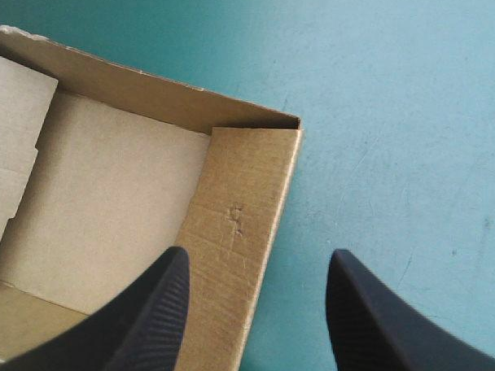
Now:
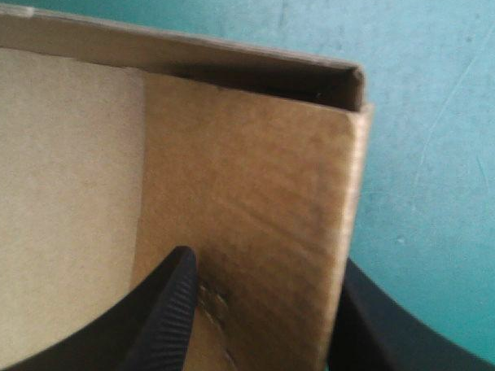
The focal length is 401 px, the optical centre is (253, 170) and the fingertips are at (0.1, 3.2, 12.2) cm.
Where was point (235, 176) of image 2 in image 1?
[253, 159]
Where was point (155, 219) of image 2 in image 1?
[205, 192]
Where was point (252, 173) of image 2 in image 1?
[261, 156]
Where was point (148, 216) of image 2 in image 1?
[199, 192]
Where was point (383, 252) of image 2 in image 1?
[319, 247]
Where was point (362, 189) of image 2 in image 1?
[310, 210]
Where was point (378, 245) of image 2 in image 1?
[317, 242]
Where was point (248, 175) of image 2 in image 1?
[259, 157]
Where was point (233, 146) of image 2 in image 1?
[254, 147]
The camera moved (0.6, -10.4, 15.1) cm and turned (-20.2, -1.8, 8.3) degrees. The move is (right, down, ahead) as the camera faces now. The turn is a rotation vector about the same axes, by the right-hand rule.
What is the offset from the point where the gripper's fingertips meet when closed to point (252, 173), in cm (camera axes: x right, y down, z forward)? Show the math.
Same point in image 1: (261, 156)
Lens distortion: small
Corrected for the turn = (261, 156) rotated by (20.2, 1.8, -8.3) degrees = (262, 5)
Disparity in y = 5 - 173 = -168 px
Pixels from centre = 5 - 170 = -165 px
Depth = (focal length × move down - pixels from centre × move ahead) / disparity = (401 × (-10.4) - (-165) × 15.1) / (-168) = (-4170.4 - (-2491.5)) / (-168) = -1678.9 / (-168) = 10.0 cm
Right of the camera = (x - centre x) × depth / focal length = (252 - 253) × 10.0 / 401 = 0.0 cm
Down from the camera = (y - centre y) × depth / focal length = (173 - 170) × 10.0 / 401 = 0.1 cm
From the fingertips = (right, down, depth) - fingertips = (0.0, 0.1, 10.0) - (0.1, 3.2, 12.2) = (-0.1, -3.1, -2.2) cm
Between the fingers? no
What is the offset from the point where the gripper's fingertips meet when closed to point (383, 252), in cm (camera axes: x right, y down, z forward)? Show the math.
Same point in image 1: (319, 247)
Lens distortion: small
Corrected for the turn = (319, 247) rotated by (20.2, 1.8, -8.3) degrees = (332, 93)
Disparity in y = 93 - 252 = -159 px
Pixels from centre = 93 - 170 = -77 px
Depth = (focal length × move down - pixels from centre × move ahead) / disparity = (401 × (-10.4) - (-77) × 15.1) / (-159) = (-4170.4 - (-1162.7)) / (-159) = -3007.7 / (-159) = 18.9 cm
Right of the camera = (x - centre x) × depth / focal length = (383 - 253) × 18.9 / 401 = 6.1 cm
Down from the camera = (y - centre y) × depth / focal length = (252 - 170) × 18.9 / 401 = 3.9 cm
From the fingertips = (right, down, depth) - fingertips = (6.1, 3.9, 18.9) - (0.1, 3.2, 12.2) = (6.0, 0.7, 6.7) cm
Between the fingers? no
